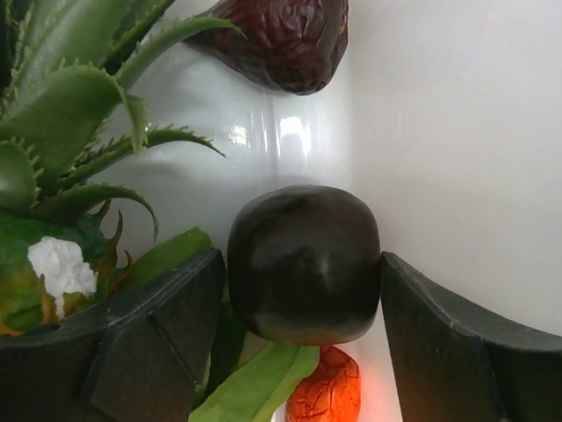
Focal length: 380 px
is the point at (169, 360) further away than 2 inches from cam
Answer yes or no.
Yes
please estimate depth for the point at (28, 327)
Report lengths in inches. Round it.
3
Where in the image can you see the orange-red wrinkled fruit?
(327, 394)
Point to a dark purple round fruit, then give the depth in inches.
(303, 264), 5 inches
